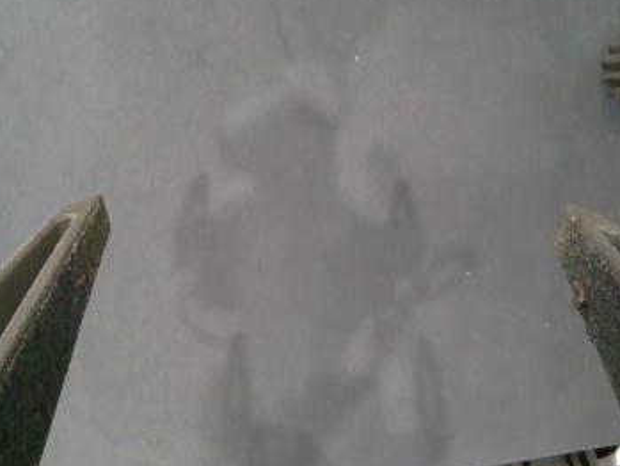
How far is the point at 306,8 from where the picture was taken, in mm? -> Close to 294 mm.
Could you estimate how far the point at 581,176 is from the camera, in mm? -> 320 mm, roughly.
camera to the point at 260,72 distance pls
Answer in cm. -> Somewhere near 30.0 cm.
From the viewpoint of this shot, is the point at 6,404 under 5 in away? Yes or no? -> Yes
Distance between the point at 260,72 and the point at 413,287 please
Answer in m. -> My estimate is 0.145 m.
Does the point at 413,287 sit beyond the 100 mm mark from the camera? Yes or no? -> Yes
